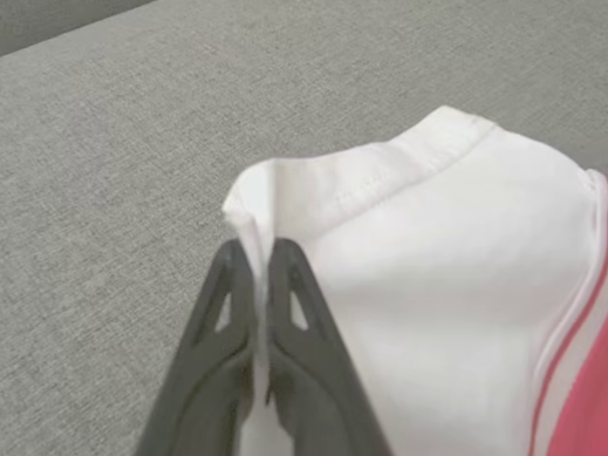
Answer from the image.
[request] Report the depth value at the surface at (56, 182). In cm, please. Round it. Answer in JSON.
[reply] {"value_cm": 20}
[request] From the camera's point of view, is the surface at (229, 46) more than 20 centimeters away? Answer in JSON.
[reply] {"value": true}
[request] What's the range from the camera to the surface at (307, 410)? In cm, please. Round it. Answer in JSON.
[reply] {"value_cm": 7}
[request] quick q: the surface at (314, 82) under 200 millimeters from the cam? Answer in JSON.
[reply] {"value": false}
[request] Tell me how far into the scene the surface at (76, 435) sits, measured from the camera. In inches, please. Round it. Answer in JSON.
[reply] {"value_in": 6}
